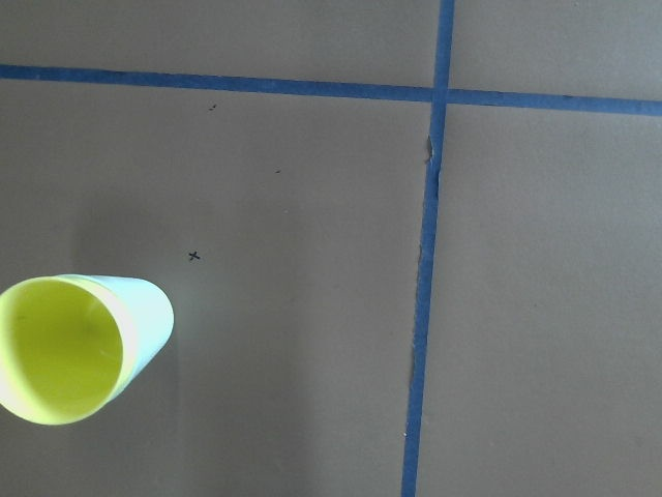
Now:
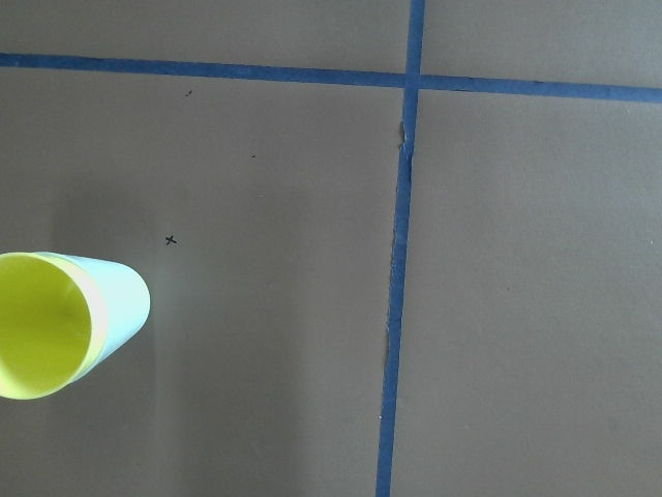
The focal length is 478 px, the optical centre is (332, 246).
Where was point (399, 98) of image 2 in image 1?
[427, 113]
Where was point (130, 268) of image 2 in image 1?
[154, 285]
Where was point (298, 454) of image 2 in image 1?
[323, 470]
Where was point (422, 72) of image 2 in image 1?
[450, 87]
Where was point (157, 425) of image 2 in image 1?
[182, 441]
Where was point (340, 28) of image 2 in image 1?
[367, 41]
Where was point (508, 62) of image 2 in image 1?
[537, 76]
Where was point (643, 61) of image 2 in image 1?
out of view
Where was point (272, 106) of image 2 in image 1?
[297, 120]
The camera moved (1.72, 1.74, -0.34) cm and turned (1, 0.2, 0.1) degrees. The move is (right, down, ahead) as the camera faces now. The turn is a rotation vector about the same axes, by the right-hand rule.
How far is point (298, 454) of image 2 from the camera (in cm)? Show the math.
Match in image 1: (323, 470)
Lens distortion: small
Corrected for the turn = (323, 470) rotated by (-1, -0.2, -0.1) degrees = (322, 480)
Parallax in y = 480 − 454 = 26 px
Pixels from centre = 480 − 246 = 234 px
Depth = (focal length × move down − pixels from centre × move ahead) ÷ parallax = (478 × 1.74 − 234 × (-0.34)) ÷ 26 = (831.72 − (-79.56)) ÷ 26 = 911.28 ÷ 26 = 35.0 cm
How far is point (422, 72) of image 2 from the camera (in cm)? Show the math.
Match in image 1: (450, 87)
Lens distortion: small
Corrected for the turn = (450, 87) rotated by (-1, -0.2, -0.1) degrees = (447, 96)
Parallax in x = 447 − 422 = 25 px
Pixels from centre = 447 − 332 = 115 px
Depth = (focal length × move right − pixels from centre × move ahead) ÷ parallax = (478 × 1.72 − 115 × (-0.34)) ÷ 25 = (822.16 − (-39.1)) ÷ 25 = 861.26 ÷ 25 = 34.5 cm
